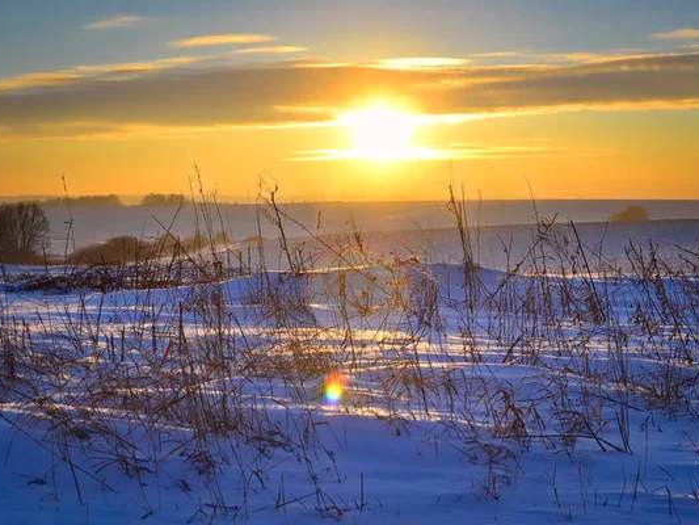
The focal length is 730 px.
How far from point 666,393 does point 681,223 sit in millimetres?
31985

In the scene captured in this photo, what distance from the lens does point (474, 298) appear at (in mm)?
7970

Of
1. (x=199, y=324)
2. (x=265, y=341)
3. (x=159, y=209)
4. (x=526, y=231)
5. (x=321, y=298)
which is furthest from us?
(x=159, y=209)

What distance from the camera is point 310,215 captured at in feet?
205

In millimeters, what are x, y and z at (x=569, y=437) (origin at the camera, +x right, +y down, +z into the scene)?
(995, 791, 3281)

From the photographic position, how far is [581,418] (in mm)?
3561

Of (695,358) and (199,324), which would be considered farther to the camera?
(199,324)

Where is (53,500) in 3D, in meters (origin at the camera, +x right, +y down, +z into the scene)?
(-1.11, 0.89, 2.73)

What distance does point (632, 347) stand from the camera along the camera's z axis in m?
5.57

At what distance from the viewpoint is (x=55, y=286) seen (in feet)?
33.3

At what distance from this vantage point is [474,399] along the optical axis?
402 centimetres

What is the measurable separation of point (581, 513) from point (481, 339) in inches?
134

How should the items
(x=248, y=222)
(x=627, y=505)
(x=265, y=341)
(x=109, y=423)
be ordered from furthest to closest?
1. (x=248, y=222)
2. (x=265, y=341)
3. (x=109, y=423)
4. (x=627, y=505)

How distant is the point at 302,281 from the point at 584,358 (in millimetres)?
4587

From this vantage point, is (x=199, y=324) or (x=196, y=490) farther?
(x=199, y=324)

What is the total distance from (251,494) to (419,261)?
4462 millimetres

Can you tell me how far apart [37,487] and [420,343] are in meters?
3.27

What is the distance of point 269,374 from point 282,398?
429mm

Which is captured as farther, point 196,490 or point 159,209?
point 159,209

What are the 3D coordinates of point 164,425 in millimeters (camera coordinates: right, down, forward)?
(-841, 743, 3314)

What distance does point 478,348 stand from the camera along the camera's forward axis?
5359 mm

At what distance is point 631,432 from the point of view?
138 inches

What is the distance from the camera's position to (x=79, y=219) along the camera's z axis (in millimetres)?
64798
